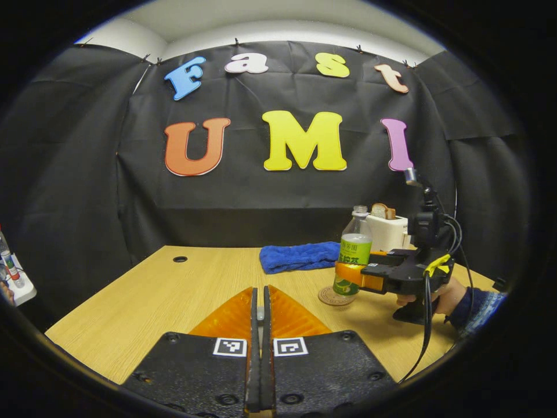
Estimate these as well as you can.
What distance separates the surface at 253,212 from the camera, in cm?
Roughly 67.7 cm
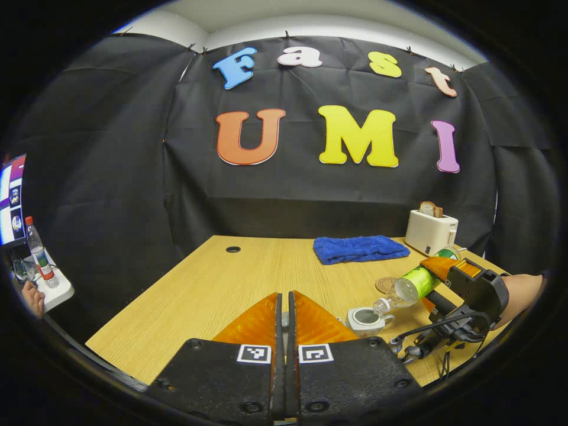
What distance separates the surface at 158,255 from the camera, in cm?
Roughly 68.0 cm
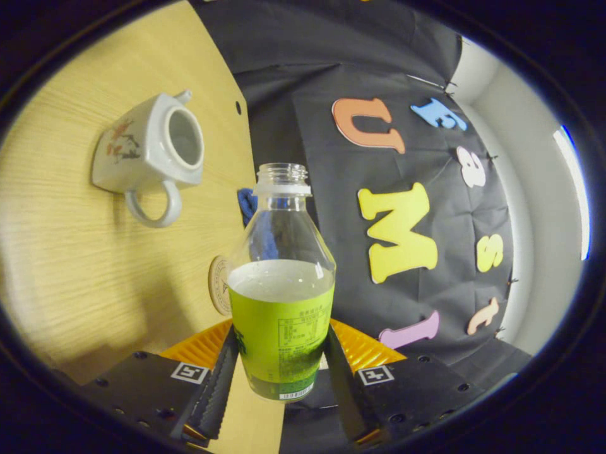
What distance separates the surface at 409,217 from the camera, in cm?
Roughly 69.5 cm
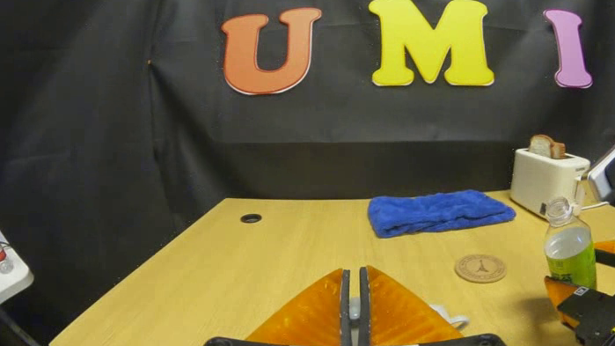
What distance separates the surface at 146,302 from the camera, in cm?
Roughly 31.8 cm
